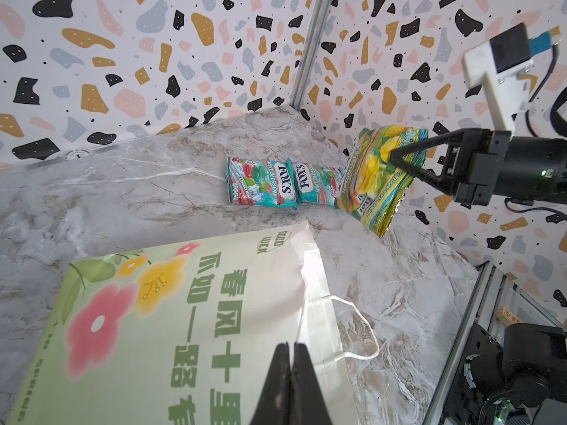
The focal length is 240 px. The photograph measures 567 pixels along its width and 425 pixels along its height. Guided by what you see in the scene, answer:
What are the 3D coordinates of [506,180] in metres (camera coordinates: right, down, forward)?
(0.218, -0.030, 0.224)

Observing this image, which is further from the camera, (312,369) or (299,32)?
(299,32)

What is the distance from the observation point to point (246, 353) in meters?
0.136

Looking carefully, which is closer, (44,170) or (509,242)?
(44,170)

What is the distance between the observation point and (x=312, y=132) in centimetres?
74.1

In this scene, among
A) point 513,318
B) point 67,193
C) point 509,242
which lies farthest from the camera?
point 509,242

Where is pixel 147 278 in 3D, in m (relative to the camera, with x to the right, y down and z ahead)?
(-0.117, 0.054, 0.209)

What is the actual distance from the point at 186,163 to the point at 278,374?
1.711 ft

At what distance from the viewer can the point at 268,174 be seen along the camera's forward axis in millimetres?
520

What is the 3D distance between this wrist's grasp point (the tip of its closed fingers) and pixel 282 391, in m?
0.024

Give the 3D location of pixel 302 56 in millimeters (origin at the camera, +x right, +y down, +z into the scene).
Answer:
(60, -442, 745)

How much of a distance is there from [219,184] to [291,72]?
0.456 m

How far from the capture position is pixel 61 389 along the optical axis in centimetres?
17.9

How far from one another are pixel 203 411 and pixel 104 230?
0.372 metres

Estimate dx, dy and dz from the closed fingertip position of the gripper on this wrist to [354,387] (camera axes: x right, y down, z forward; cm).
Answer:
(10.5, 19.5, 25.7)

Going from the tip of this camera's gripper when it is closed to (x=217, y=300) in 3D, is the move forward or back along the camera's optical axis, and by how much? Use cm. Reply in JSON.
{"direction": "forward", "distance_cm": 7.5}

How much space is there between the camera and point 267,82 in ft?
2.362

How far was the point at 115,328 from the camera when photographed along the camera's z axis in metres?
0.187

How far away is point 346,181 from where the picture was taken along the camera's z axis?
343mm

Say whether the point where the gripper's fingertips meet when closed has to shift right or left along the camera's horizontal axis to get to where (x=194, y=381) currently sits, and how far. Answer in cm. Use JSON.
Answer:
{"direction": "left", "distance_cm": 5.6}

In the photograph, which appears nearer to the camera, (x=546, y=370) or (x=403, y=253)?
(x=546, y=370)

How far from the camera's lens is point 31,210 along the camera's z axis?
0.392 m

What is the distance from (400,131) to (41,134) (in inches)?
23.31

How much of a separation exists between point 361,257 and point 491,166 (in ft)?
1.038

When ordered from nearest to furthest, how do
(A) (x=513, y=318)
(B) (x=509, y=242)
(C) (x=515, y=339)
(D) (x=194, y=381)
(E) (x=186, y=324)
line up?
(D) (x=194, y=381), (E) (x=186, y=324), (C) (x=515, y=339), (A) (x=513, y=318), (B) (x=509, y=242)

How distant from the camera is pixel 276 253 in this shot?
0.180 m

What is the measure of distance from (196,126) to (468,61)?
1.903 ft
